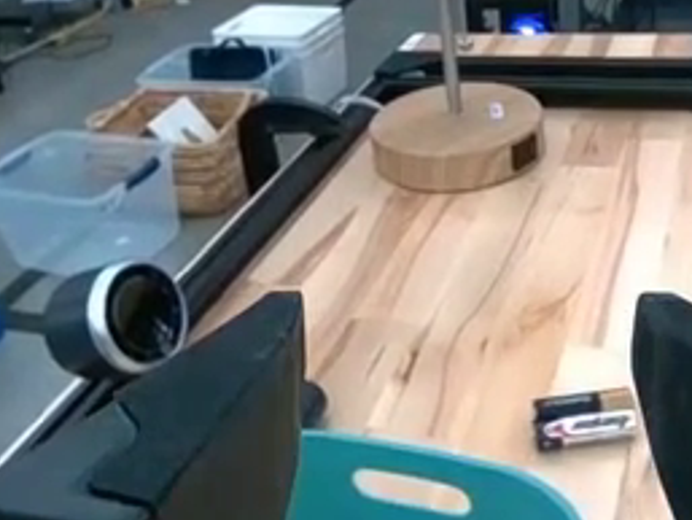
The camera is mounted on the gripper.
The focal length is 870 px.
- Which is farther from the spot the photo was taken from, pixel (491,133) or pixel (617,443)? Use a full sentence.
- Depth comparison of pixel (491,133) and pixel (617,443): the farther is pixel (491,133).
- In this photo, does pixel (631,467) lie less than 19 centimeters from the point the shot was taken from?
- No.
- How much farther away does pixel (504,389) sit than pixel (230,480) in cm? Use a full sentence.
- Depth-wise, pixel (504,389) exceeds pixel (230,480) by 39.4 centimeters.
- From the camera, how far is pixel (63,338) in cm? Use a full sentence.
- Along the camera's viewing axis, pixel (63,338) is 45.8 centimeters out.
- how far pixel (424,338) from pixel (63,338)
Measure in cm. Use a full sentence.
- The distance from pixel (424,338) to pixel (63,338) is 19.9 centimeters.
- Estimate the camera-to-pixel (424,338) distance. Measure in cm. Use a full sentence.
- The z-distance from the camera to pixel (424,338) is 51.8 centimeters.
